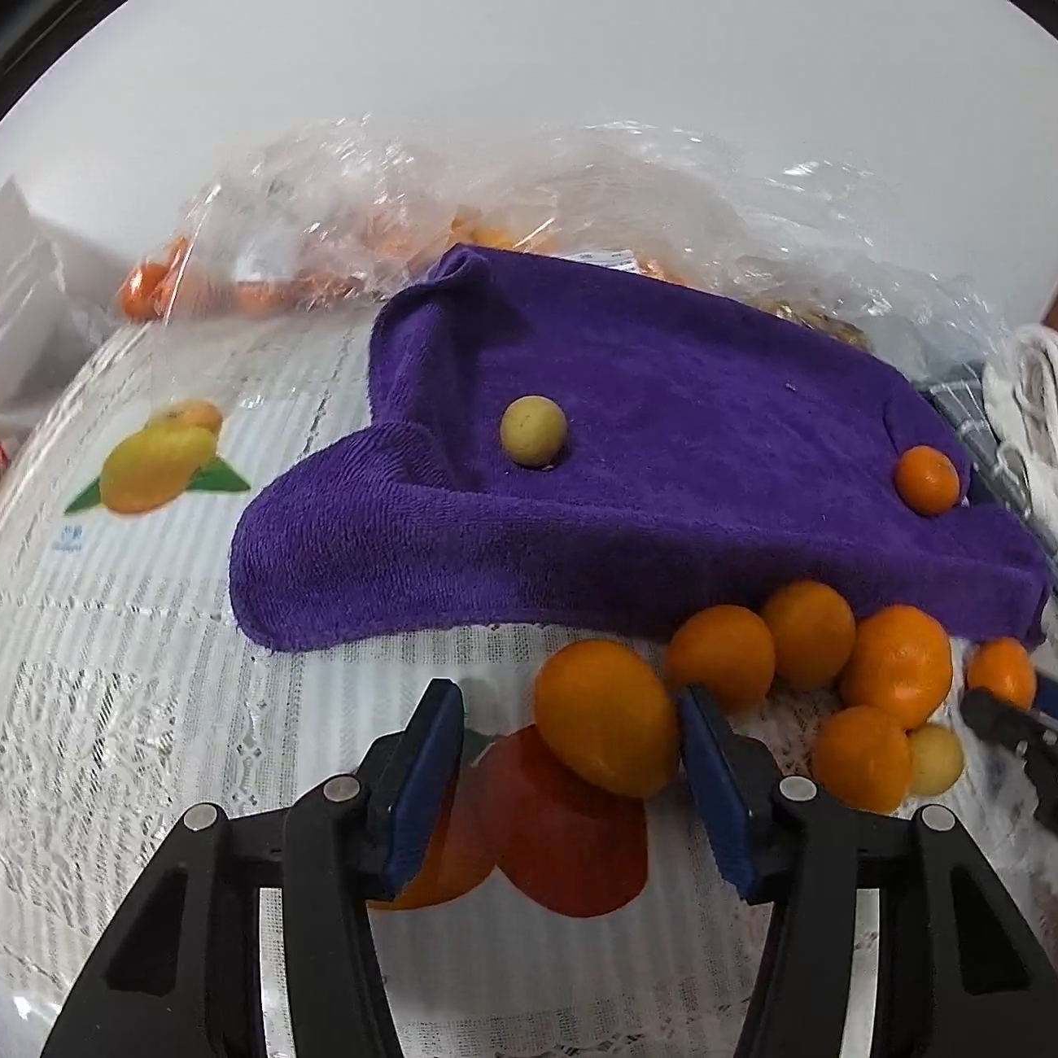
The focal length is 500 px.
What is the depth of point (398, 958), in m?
0.081
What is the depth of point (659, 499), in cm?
18.3
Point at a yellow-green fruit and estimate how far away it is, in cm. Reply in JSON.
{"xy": [154, 465], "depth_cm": 14.2}
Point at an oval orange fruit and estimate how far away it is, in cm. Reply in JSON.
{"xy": [900, 662], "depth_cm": 12.7}
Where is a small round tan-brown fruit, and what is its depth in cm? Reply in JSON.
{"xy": [534, 427], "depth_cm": 16.5}
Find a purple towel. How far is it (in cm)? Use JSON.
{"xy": [732, 449], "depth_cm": 21.8}
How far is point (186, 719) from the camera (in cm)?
9.9
